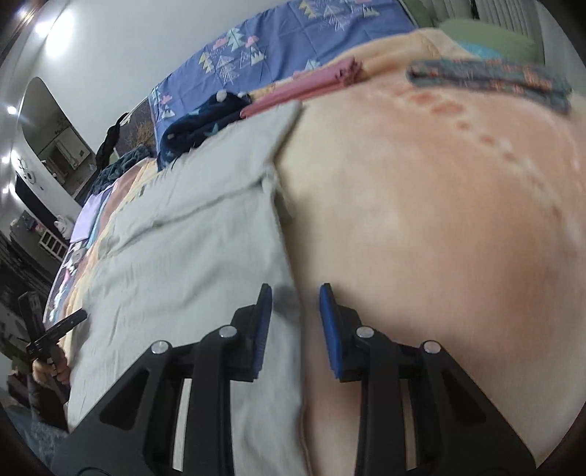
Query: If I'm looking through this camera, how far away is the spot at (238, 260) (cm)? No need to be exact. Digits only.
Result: 15
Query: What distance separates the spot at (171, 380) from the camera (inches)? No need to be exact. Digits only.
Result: 2
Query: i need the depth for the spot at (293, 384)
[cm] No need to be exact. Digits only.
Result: 9
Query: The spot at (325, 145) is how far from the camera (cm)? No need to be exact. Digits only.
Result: 18
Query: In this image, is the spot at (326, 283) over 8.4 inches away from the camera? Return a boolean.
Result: false
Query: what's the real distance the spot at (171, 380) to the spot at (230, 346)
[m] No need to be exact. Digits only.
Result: 0.03
